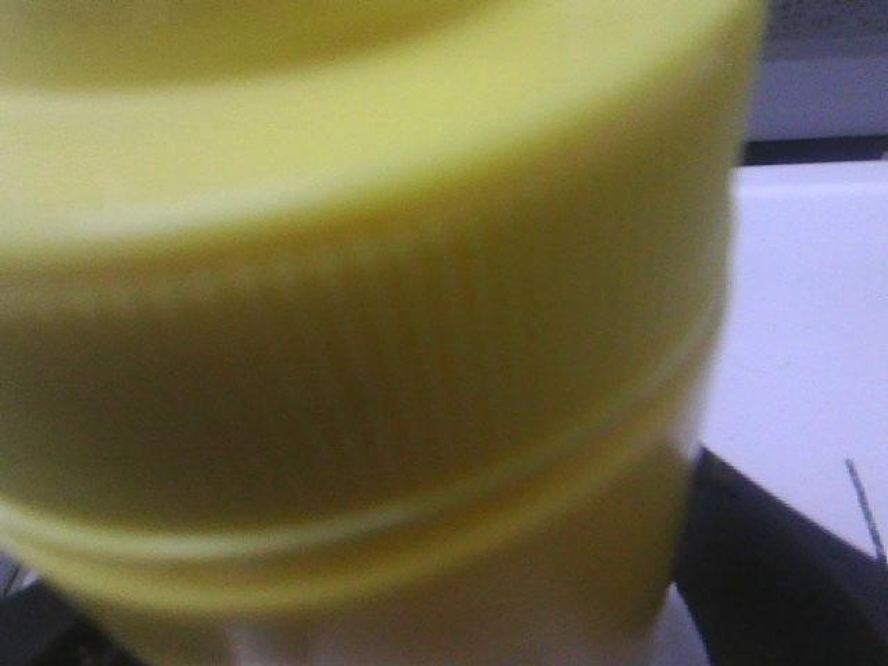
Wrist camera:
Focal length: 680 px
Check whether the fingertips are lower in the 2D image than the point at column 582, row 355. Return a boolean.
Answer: True.
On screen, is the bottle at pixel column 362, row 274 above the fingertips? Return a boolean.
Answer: True.
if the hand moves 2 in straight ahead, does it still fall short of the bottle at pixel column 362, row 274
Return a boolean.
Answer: true
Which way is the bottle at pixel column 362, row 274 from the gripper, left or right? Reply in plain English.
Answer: The bottle at pixel column 362, row 274 is positioned to the gripper's left.
